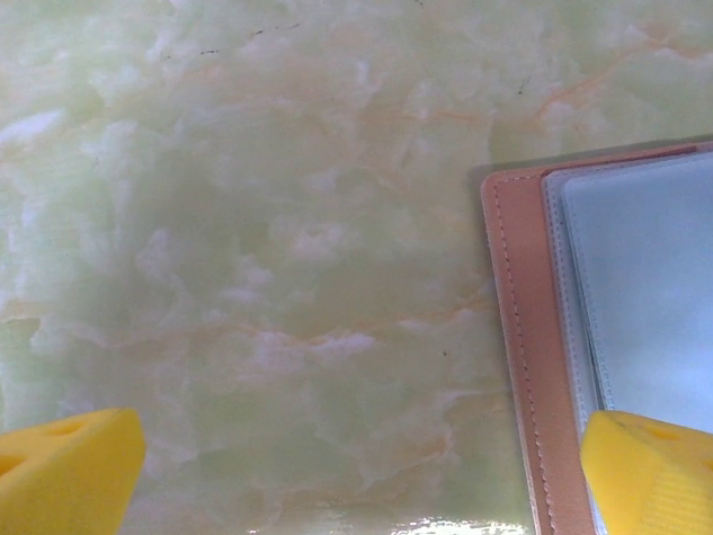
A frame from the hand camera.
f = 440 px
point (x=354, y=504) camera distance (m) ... 0.12
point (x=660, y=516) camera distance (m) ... 0.07
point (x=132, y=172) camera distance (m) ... 0.14
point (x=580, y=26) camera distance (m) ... 0.13
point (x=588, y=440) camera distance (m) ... 0.09
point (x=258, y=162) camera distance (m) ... 0.13
